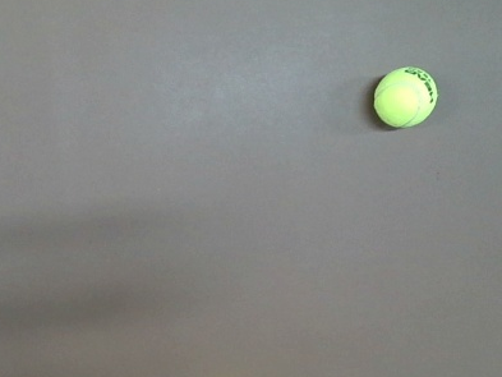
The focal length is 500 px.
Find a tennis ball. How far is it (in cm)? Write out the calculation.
Location: (406, 96)
Endpoints: (406, 68), (406, 127)
Apparent span = 127 - 68 = 59 px
Actual span: about 6.3 cm
Distance = focal length * actual span / apparent span = 500 * 6.3 / 59 = 53.4 cm
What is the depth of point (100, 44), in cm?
57.3
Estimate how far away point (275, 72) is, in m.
0.581
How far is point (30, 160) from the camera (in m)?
0.602
